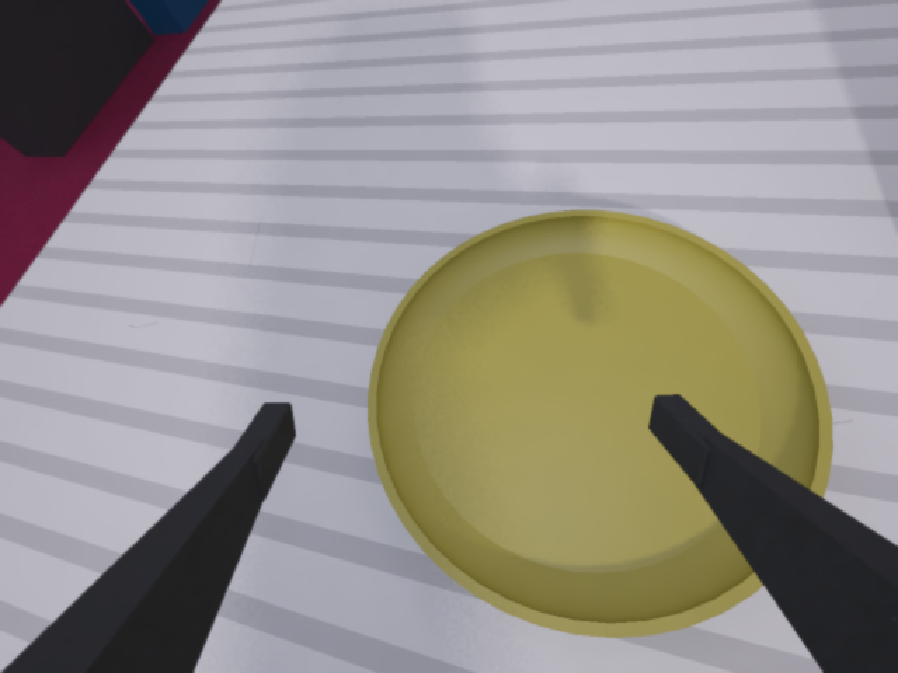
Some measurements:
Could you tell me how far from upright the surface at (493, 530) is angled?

90 deg

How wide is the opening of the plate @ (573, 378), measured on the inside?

130 millimeters

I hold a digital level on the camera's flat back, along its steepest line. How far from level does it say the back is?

29 deg

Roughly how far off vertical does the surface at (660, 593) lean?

59 deg

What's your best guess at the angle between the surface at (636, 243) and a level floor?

30 deg

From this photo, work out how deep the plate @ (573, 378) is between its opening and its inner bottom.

8 millimeters

